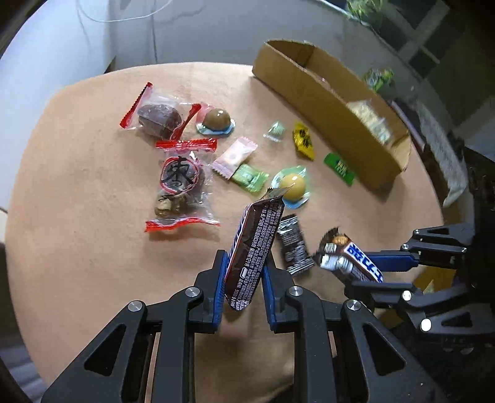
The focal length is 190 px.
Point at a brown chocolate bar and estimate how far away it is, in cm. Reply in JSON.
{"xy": [254, 251], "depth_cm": 10.0}
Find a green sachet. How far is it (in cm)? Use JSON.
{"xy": [340, 169], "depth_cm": 22.2}
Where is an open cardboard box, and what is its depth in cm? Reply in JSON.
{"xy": [328, 105], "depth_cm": 19.7}
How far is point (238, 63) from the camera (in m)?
0.586
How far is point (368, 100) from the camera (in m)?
0.254
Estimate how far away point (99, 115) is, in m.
0.164
